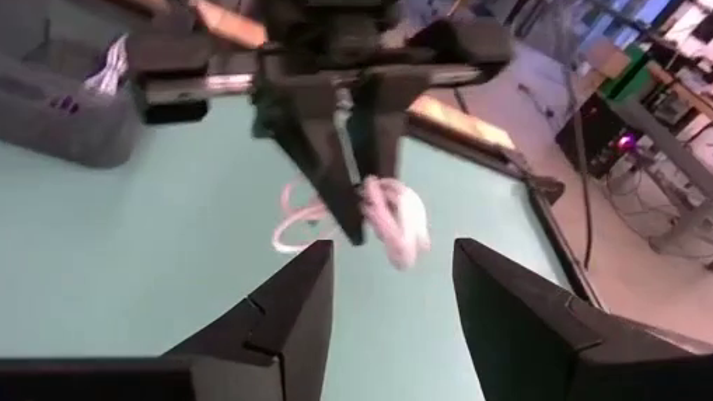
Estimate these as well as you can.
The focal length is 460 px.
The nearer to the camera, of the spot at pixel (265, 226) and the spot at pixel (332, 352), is the spot at pixel (332, 352).
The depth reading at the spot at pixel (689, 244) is 2944 millimeters.
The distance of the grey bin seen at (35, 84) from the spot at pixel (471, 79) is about 290 millimeters.
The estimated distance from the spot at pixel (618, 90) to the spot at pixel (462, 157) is 3532 millimeters.
